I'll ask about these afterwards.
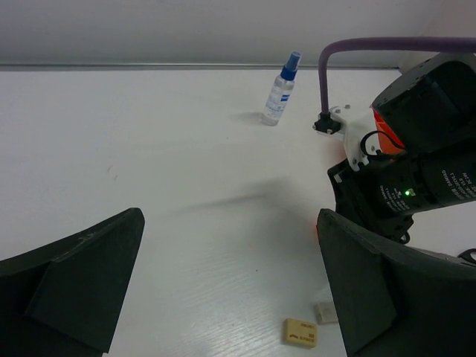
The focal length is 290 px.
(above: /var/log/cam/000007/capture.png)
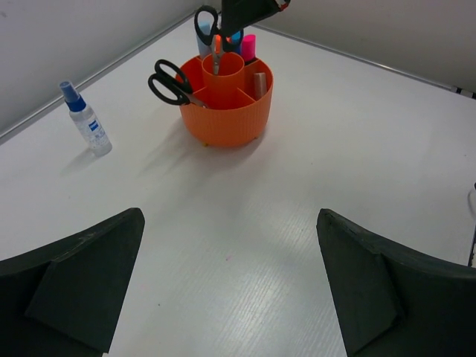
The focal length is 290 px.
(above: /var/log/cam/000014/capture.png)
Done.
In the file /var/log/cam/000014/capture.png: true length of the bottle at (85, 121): 5 inches
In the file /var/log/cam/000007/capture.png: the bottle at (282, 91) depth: 18 inches
